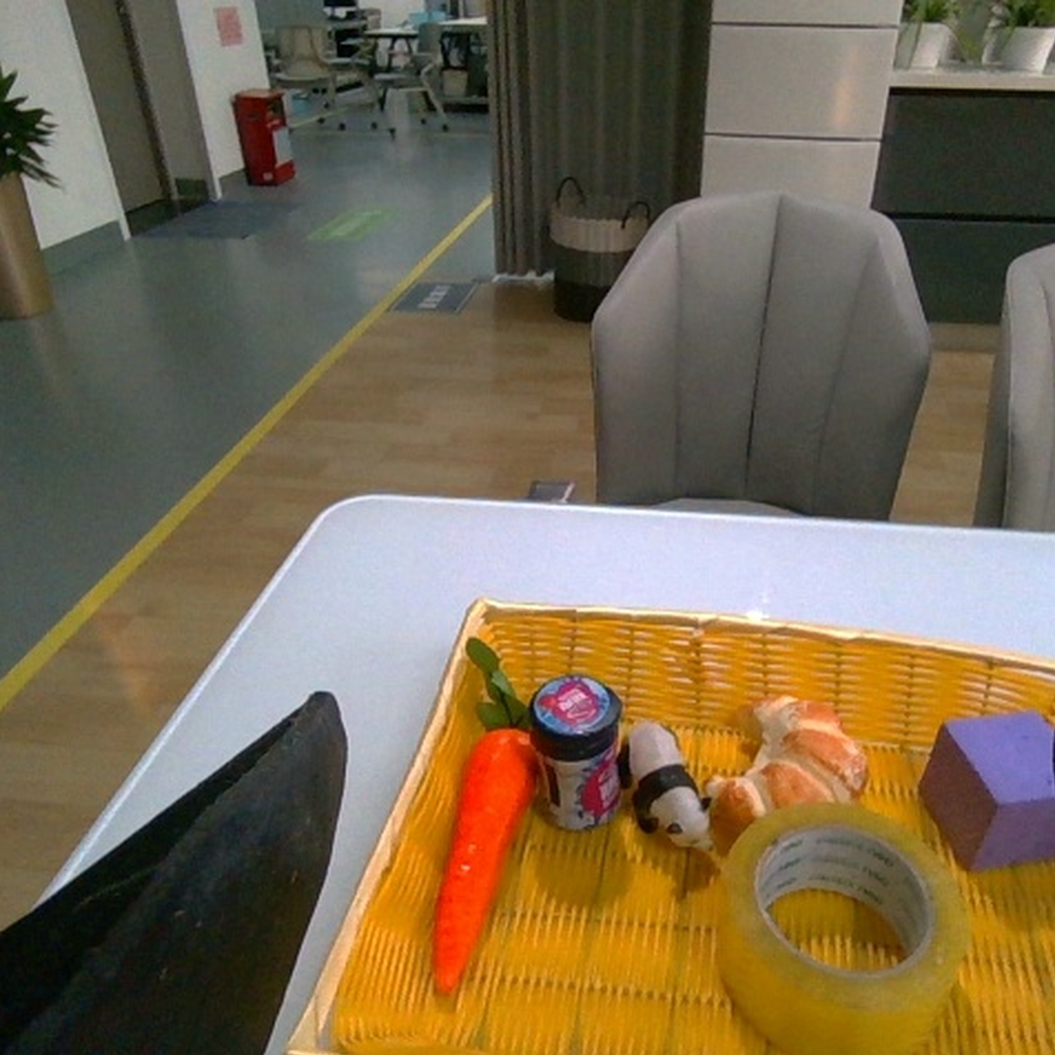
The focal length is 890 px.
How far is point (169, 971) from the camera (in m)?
0.068
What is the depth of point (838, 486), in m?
1.094
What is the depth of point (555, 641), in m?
0.564
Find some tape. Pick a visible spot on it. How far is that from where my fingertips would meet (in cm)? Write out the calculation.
Where the fingertips would meet: pixel (687, 730), depth ≈ 10.2 cm
Tape: pixel (823, 1005), depth ≈ 37.0 cm
Forward = object depth − fingertip depth = 37.0 − 10.2 = 26.8 cm
Right of the fingertips ≈ 8.1 cm
Down from the fingertips ≈ 17.2 cm
Total distance = √(forward² + right² + down²) = √(26.8² + 8.1² + 17.2²) = 32.9 cm
